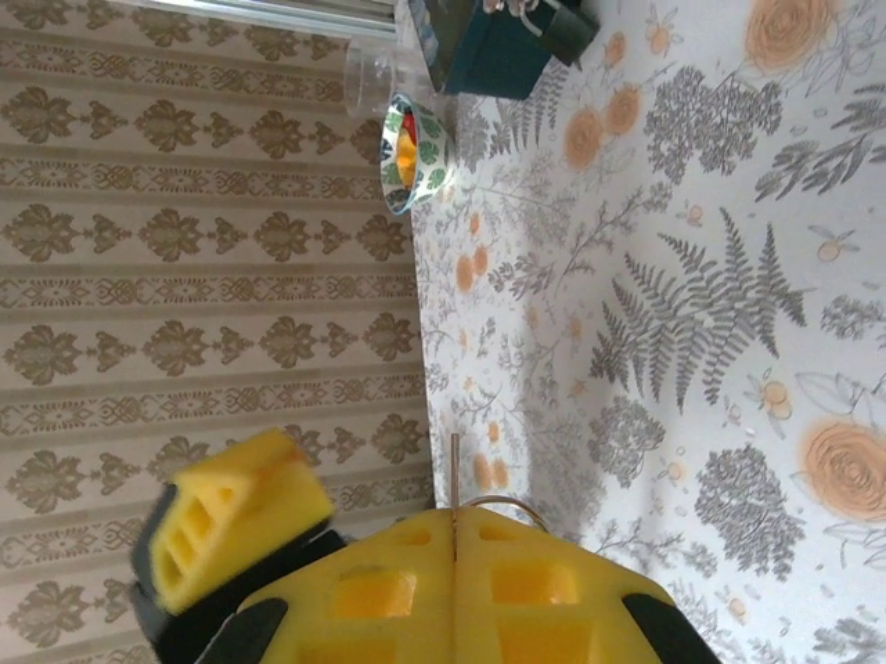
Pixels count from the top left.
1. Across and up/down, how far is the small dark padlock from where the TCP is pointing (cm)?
8.0 centimetres right / 9.4 centimetres up
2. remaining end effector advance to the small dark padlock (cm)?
33.1 centimetres
